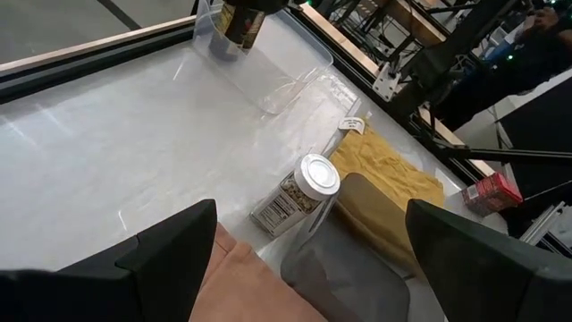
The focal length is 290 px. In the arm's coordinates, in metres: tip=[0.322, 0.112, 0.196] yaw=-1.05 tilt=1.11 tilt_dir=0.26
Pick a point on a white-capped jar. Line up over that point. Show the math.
White-capped jar: at (299, 192)
Where the gripper would land: (190, 319)
Error right in the image ≈ 0.061 m
Error up in the image ≈ 0.098 m
Image right, in the arm's axes = (cos(yaw), sin(yaw)) = (cos(-1.05), sin(-1.05)) = (0.498, -0.867)
Image up, in the arm's axes = (-sin(yaw), cos(yaw)) = (0.867, 0.498)
Move = error right * image right + error up * image up = 0.061 * (0.498, -0.867) + 0.098 * (0.867, 0.498) = (0.115, -0.004) m
Goal = tip + move = (0.322, 0.112) + (0.115, -0.004) = (0.437, 0.108) m
Distance to move = sqrt(0.115^2 + (-0.004)^2) = 0.115 m
Lined up before moving (within 0.02 m)? 0.115 >= 0.02, so no
